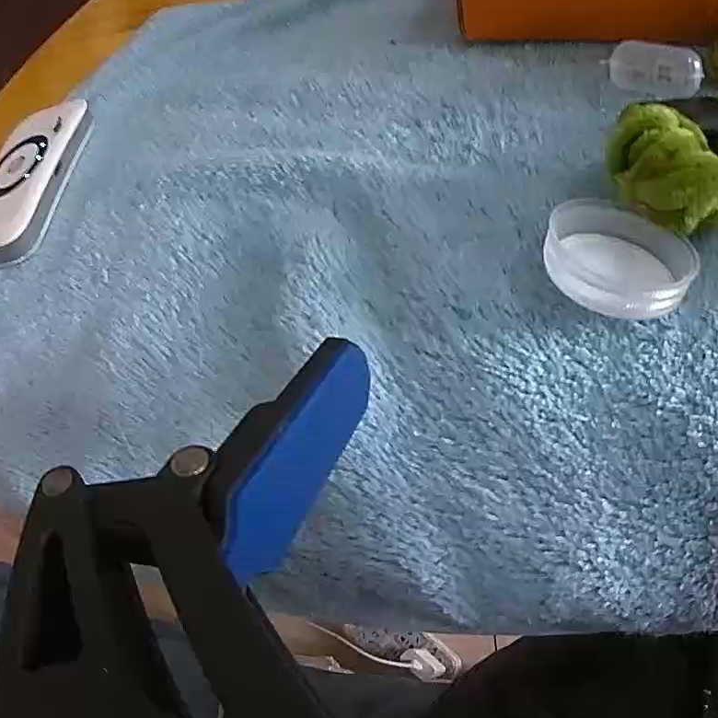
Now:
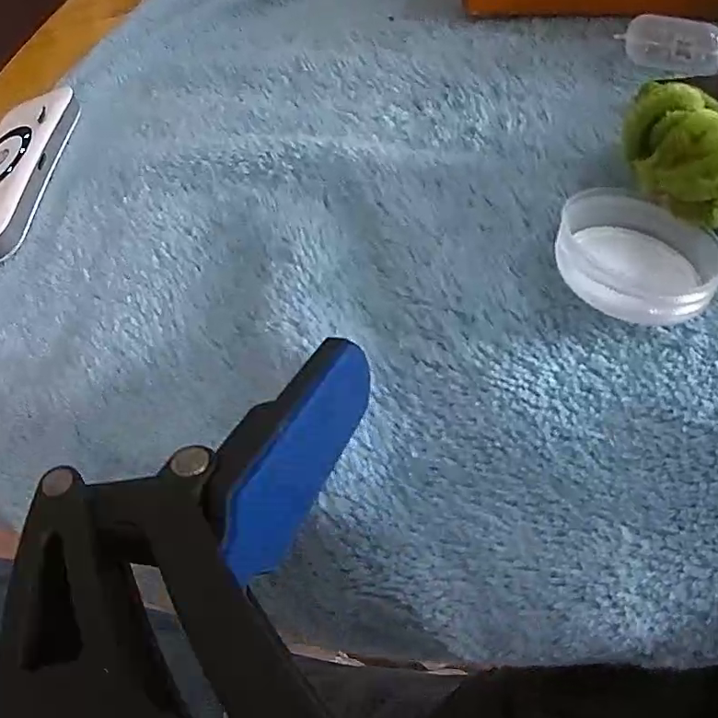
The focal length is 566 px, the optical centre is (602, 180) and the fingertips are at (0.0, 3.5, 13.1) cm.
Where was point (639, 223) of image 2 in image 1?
[620, 231]
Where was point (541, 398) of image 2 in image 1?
[530, 384]
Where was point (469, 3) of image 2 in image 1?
[467, 29]
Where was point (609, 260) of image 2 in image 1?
[593, 262]
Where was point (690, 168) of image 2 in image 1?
[665, 181]
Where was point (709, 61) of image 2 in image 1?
[687, 84]
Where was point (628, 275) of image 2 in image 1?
[609, 276]
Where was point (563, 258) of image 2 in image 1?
[551, 260]
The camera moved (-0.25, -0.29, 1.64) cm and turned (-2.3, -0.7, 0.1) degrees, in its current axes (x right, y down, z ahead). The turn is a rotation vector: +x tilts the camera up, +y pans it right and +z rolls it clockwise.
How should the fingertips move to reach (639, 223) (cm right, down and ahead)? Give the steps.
In image 1: (620, 231)
Lens distortion: small
Without the rotation = (620, 231) rotated by (2.3, 0.7, -0.1) degrees = (627, 208)
Parallax in y = 208 − 223 = -15 px
Pixels from centre = 208 − 180 = 28 px
Depth = (focal length × move down − pixels from centre × move ahead) / parallax = (566 × (-0.29) − 28 × 1.64) / (-15) = (-164.14 − 45.92) / (-15) = -210.06 / (-15) = 14.0 cm
Right of the camera = (x − centre x) × depth / focal length = (639 − 602) × 14.0 / 566 = 0.9 cm
Down from the camera = (y − centre y) × depth / focal length = (223 − 180) × 14.0 / 566 = 1.1 cm
From the fingertips = (right, down, depth) − fingertips = (0.9, 1.1, 14.0) − (0.0, 3.5, 13.1) = (0.9, -2.4, 0.9) cm
Would closing now pinch that exact spot? no
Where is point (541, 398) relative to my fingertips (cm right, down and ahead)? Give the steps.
In image 1: (530, 384)
Lens distortion: small
Without the rotation = (530, 384) rotated by (2.3, 0.7, -0.1) degrees = (538, 359)
Parallax in y = 359 − 398 = -39 px
Pixels from centre = 359 − 180 = 179 px
Depth = (focal length × move down − pixels from centre × move ahead) / parallax = (566 × (-0.29) − 179 × 1.64) / (-39) = (-164.14 − 293.56) / (-39) = -457.7 / (-39) = 11.7 cm
Right of the camera ≈ -1.3 cm
Down from the camera ≈ 4.8 cm
From the fingertips = (right, down, depth) − fingertips = (-1.3, 4.8, 11.7) − (0.0, 3.5, 13.1) = (-1.3, 1.3, -1.4) cm
Would closing now pinch that exact spot? yes
